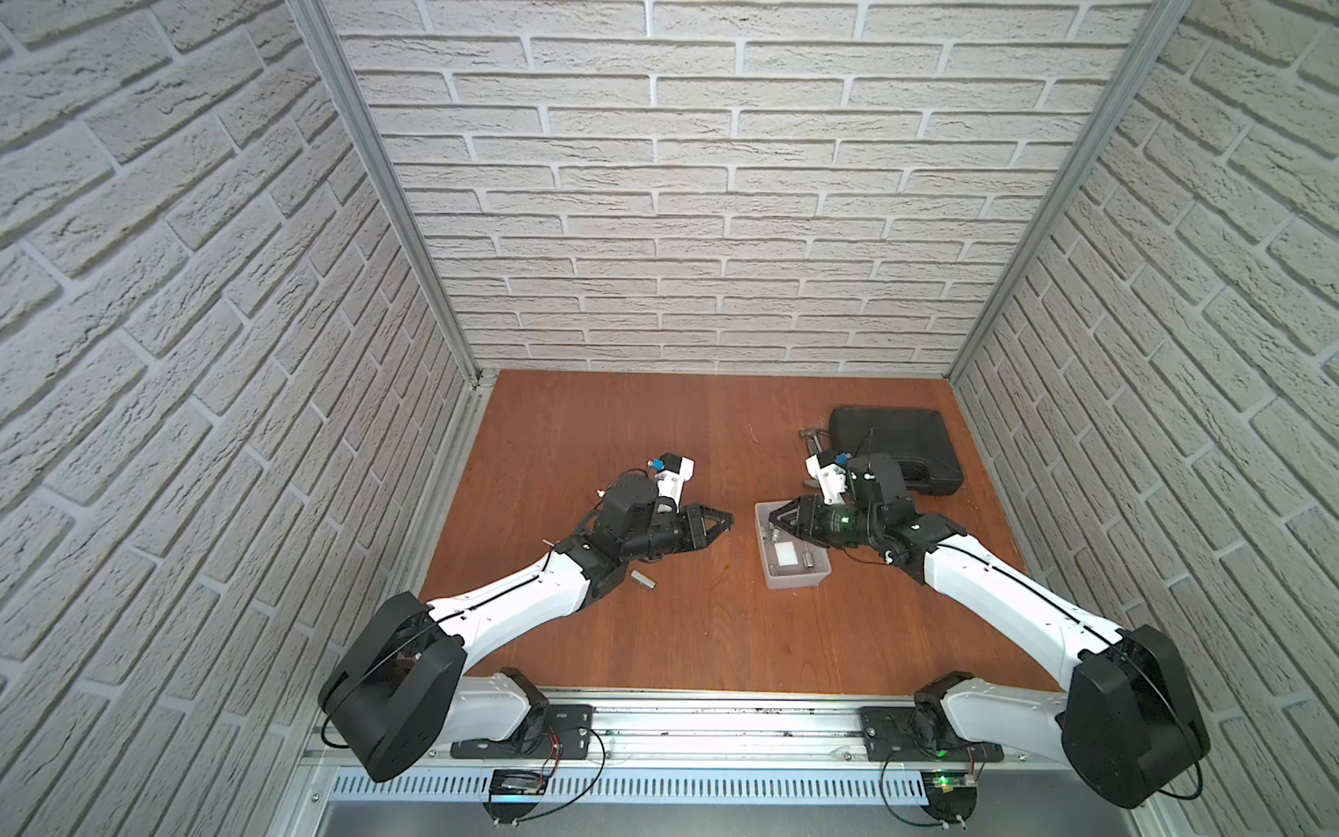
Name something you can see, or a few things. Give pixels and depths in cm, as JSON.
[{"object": "black plastic tool case", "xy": [858, 434], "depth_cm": 106.7}]
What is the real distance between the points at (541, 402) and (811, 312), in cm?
65.1
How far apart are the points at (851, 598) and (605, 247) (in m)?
0.811
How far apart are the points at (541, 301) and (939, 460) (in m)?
0.897
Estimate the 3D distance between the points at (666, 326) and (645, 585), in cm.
58.0
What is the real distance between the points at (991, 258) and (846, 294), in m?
0.287
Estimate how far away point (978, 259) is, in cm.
102.5
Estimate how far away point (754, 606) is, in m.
0.881
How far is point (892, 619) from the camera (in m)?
0.866
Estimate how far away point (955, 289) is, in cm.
108.3
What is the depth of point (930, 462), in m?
1.001
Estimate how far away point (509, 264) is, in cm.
103.7
